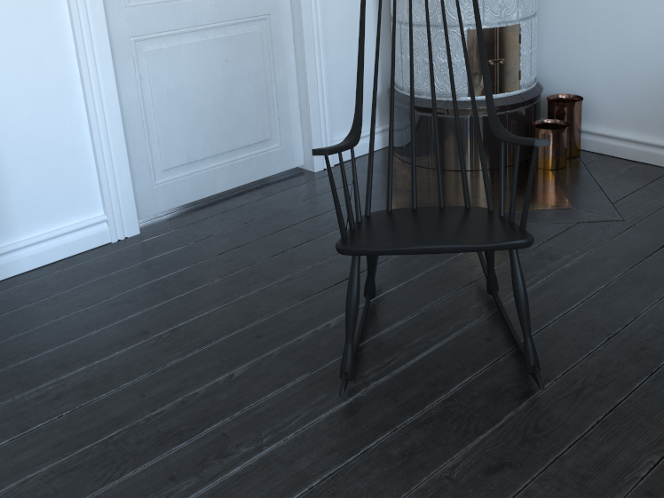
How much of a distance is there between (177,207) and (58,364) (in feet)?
3.99

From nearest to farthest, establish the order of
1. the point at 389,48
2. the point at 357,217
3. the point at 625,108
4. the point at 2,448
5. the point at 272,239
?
the point at 2,448
the point at 357,217
the point at 272,239
the point at 625,108
the point at 389,48

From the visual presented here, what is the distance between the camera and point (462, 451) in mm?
1893

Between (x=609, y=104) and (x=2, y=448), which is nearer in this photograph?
(x=2, y=448)

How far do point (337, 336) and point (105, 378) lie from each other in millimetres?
669

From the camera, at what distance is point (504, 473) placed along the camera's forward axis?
1.81m

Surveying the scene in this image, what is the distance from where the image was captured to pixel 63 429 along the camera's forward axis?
2.11 meters

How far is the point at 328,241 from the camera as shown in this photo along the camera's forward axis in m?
3.02

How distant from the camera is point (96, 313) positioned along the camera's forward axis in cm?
265

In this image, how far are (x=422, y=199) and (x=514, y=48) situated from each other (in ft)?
2.74

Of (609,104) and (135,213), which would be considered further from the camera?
(609,104)

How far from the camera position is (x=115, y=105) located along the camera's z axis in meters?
3.00

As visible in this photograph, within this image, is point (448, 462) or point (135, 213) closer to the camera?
point (448, 462)

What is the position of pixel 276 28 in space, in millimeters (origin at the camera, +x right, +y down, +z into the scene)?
(-253, -995, 3476)

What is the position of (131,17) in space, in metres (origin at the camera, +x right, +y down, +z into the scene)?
(-0.78, -0.90, 3.02)

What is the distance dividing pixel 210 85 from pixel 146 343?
1.32m

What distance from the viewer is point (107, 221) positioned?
10.3 ft

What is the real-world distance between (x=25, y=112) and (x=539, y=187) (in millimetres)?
2086

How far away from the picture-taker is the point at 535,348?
2253mm

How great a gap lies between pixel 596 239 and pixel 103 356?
1752 millimetres

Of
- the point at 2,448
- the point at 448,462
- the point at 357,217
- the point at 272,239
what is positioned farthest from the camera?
the point at 272,239

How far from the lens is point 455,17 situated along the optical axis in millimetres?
3359

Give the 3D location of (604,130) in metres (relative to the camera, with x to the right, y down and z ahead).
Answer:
(1.32, -0.57, 3.68)
